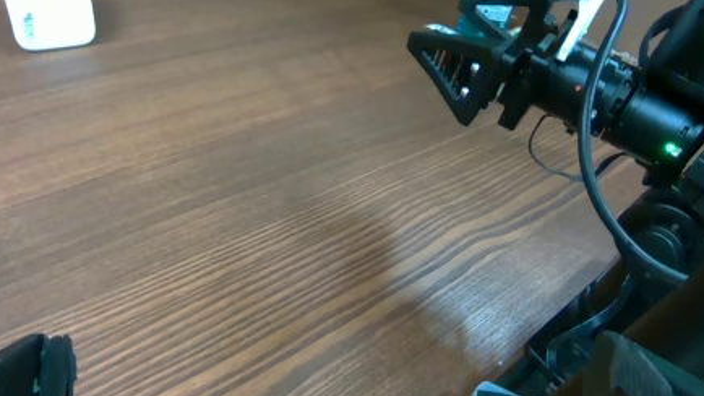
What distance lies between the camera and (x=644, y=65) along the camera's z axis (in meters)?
0.354

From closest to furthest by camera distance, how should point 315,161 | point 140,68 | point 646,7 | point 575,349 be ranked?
point 575,349, point 315,161, point 140,68, point 646,7

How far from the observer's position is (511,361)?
448mm

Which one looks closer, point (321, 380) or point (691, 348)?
point (691, 348)

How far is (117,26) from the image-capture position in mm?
658

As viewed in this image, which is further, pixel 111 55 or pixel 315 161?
pixel 111 55

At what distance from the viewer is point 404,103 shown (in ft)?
2.212

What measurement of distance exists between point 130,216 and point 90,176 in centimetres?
6.5

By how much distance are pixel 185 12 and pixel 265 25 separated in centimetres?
11.2

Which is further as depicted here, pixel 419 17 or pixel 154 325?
pixel 419 17

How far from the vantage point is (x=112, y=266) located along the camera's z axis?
0.422 m

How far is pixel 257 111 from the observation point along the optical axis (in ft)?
1.962

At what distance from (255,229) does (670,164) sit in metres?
0.328

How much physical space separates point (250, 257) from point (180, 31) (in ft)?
1.238

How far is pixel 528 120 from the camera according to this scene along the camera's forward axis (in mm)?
705

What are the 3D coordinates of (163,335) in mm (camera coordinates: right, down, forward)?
(-143, 103, 394)

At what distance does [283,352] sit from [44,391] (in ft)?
1.079

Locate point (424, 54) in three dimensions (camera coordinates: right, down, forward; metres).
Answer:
(0.054, -0.108, 0.395)

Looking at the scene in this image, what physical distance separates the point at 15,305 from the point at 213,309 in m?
0.146

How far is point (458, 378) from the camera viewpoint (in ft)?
1.395

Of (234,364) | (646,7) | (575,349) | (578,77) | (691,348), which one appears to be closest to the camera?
(691,348)

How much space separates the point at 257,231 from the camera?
0.481 metres

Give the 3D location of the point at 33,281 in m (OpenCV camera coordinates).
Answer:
(-0.248, 0.065, 0.397)
